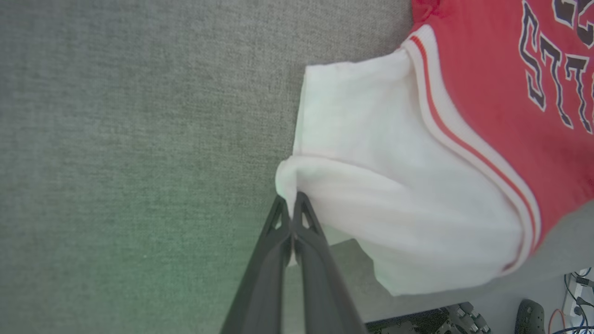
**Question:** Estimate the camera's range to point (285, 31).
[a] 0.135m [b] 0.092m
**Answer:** b

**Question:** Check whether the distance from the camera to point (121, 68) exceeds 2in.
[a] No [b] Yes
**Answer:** b

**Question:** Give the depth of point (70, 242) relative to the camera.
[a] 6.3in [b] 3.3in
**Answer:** b

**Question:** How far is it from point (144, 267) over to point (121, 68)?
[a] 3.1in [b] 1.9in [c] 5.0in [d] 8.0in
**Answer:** a

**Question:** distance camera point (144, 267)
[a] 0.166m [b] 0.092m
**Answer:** b

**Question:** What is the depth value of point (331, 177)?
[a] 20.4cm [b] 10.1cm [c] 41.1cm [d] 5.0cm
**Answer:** b

